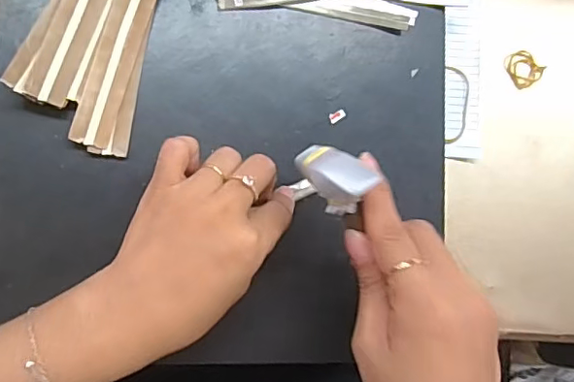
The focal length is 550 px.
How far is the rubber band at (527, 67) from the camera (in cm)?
41.4
